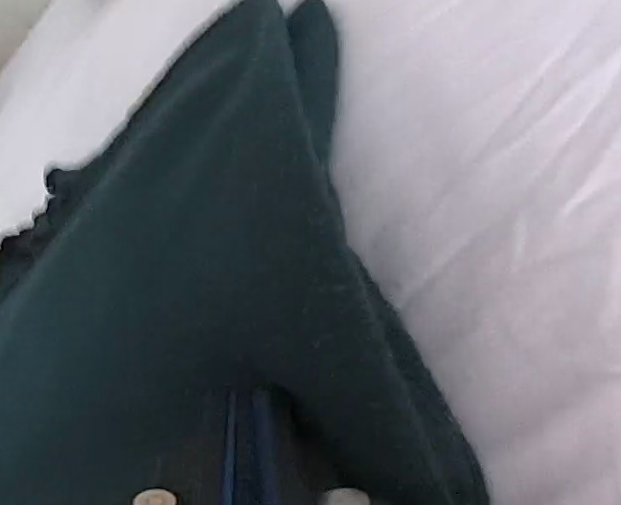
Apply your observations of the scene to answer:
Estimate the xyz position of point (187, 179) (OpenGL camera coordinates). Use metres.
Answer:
(-0.044, 0.027, -0.185)

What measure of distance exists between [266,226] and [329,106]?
5.5 cm

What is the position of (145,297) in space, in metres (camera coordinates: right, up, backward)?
(-0.057, -0.016, -0.176)

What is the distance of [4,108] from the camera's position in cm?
85.5

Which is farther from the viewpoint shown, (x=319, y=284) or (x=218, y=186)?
(x=218, y=186)

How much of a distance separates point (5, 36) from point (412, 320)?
230.0cm

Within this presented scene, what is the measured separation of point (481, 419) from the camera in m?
0.107

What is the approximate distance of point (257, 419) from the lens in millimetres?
103

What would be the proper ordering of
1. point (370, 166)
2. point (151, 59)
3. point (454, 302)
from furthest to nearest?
point (151, 59)
point (370, 166)
point (454, 302)

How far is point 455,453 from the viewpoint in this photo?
10.2cm

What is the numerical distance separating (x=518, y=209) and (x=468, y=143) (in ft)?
0.090

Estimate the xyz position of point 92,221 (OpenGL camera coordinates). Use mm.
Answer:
(-96, 14, -219)

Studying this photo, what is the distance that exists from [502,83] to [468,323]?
0.227 feet

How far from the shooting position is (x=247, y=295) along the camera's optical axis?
0.481ft

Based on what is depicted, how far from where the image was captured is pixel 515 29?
0.141 metres

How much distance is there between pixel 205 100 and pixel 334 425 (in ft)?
0.463

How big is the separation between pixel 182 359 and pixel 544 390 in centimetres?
10.5

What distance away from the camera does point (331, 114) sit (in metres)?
0.178

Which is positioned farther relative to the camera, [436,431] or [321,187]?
[321,187]

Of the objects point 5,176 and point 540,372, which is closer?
point 540,372

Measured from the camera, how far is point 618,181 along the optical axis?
0.105 metres

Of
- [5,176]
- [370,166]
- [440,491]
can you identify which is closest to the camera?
[440,491]

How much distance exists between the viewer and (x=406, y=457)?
9.9 centimetres
